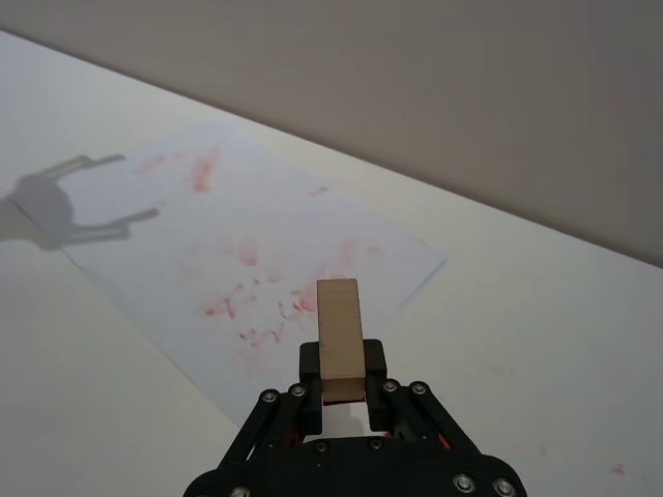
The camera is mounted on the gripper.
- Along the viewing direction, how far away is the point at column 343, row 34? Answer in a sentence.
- The camera is separated from the point at column 343, row 34 by 368 millimeters.
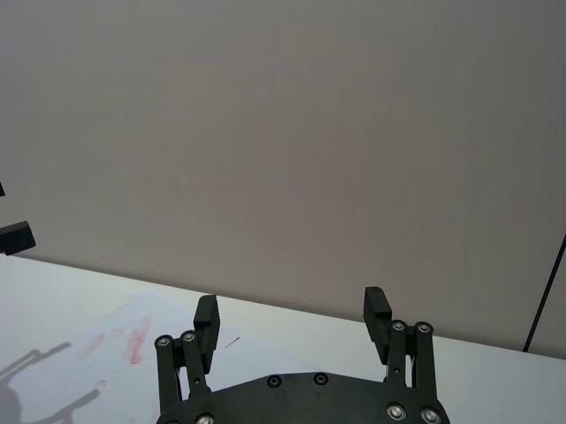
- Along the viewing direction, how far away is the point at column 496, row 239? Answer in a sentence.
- The camera is separated from the point at column 496, row 239 by 363 millimeters.
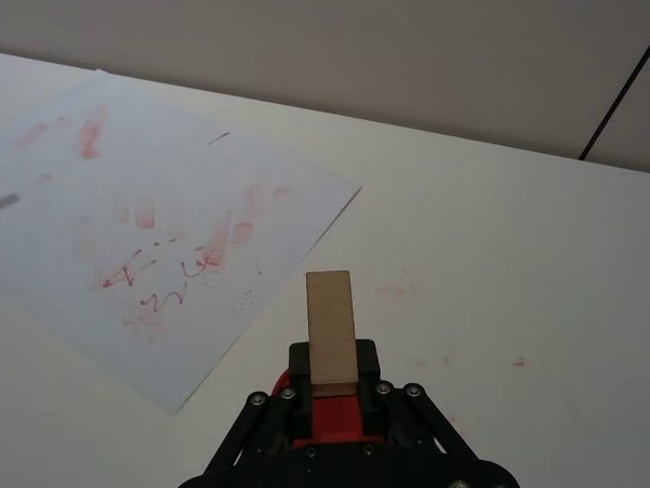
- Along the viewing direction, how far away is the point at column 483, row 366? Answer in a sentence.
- The camera is separated from the point at column 483, row 366 by 257 millimeters.
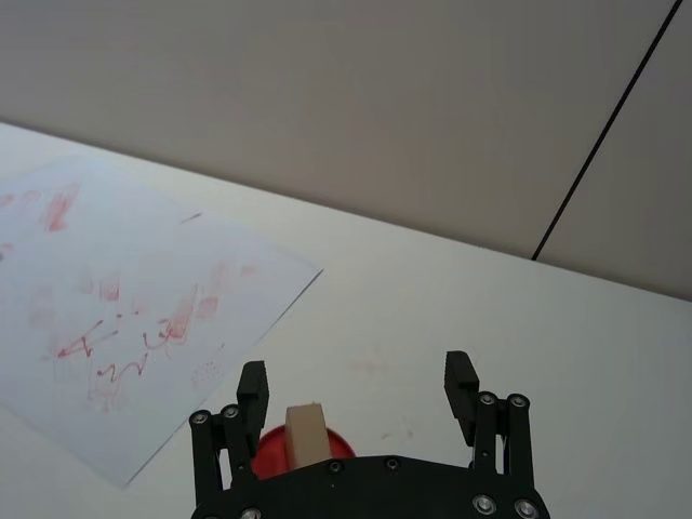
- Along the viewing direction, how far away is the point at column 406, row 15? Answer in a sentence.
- The camera is separated from the point at column 406, row 15 by 326 millimeters.
